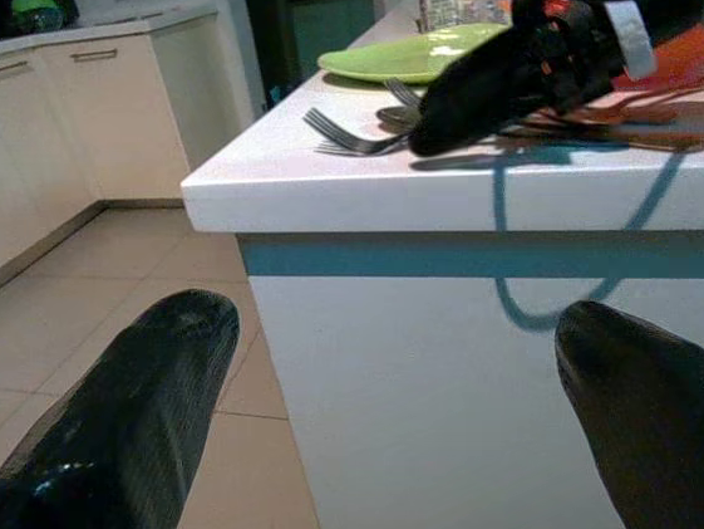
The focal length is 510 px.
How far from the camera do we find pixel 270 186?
29.2cm

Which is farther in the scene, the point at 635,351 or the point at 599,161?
the point at 599,161

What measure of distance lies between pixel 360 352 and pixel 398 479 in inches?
5.88

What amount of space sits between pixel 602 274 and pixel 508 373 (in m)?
0.097

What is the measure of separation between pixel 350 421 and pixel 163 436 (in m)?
0.365

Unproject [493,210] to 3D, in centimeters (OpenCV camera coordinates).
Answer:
(7.4, -2.8, 26.6)

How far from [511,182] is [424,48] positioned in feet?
1.293

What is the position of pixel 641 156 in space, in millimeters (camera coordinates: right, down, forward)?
(142, -53, 250)

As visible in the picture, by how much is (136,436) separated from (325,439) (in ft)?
1.296

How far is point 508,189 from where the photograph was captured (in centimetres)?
25.9

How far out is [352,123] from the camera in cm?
36.8

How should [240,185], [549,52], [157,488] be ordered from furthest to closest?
[240,185] → [549,52] → [157,488]

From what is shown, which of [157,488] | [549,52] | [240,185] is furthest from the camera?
[240,185]

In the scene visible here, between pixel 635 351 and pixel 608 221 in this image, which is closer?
pixel 635 351

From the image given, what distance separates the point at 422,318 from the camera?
0.339 m

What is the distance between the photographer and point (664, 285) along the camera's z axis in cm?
28.3

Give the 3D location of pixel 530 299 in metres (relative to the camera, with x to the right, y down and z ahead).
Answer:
(0.108, 0.021, 0.310)

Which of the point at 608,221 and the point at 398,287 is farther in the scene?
the point at 398,287

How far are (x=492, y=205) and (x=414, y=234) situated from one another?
5.5 cm

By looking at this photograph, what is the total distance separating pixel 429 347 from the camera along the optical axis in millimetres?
351

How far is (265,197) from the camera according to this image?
0.971ft

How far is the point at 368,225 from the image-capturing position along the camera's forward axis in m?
0.289

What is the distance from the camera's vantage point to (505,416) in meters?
0.371
